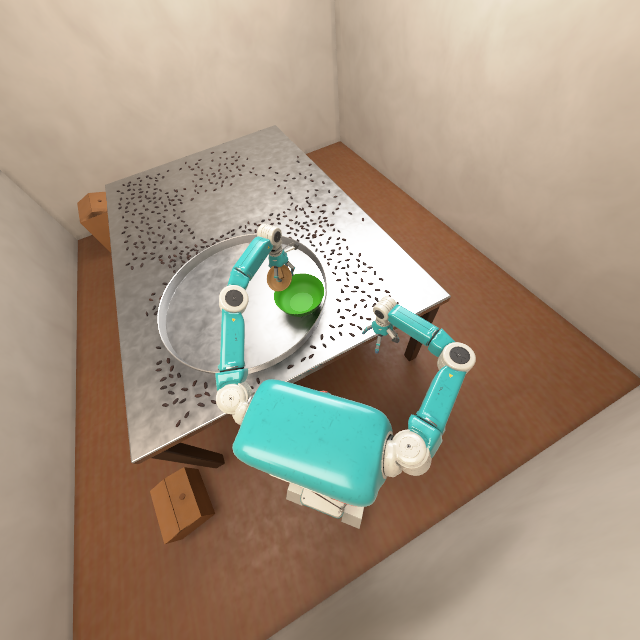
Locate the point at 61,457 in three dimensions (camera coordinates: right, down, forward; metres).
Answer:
(-1.760, 0.936, 1.849)

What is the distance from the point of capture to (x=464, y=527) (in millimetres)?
1223

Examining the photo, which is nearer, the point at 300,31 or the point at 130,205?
the point at 130,205

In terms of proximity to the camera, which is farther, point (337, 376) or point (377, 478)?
point (337, 376)

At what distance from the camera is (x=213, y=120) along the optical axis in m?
3.076

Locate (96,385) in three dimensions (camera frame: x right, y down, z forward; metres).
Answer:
(-1.839, 0.539, 2.235)

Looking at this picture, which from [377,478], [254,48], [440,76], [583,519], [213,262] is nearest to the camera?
[377,478]

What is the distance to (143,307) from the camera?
1563 millimetres

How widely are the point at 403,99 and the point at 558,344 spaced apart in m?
2.527

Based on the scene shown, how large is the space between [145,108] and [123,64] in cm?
33.4

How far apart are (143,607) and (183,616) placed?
0.239 meters

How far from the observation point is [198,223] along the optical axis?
6.328ft

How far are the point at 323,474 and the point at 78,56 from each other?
3.742 metres

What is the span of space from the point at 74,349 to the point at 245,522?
214.6cm

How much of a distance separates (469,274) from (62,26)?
12.892 feet

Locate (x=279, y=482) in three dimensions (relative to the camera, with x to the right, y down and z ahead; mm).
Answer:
(-257, 1031, 1723)

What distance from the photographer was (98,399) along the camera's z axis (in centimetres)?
216.6

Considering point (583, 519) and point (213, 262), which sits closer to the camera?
point (583, 519)

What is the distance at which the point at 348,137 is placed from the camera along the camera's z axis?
3.694m

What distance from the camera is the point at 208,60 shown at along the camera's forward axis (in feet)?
8.868

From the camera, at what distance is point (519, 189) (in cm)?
197.9

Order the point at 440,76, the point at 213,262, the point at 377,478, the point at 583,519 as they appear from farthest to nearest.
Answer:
the point at 440,76 → the point at 213,262 → the point at 583,519 → the point at 377,478

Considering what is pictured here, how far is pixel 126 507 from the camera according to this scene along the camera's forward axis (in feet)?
5.713
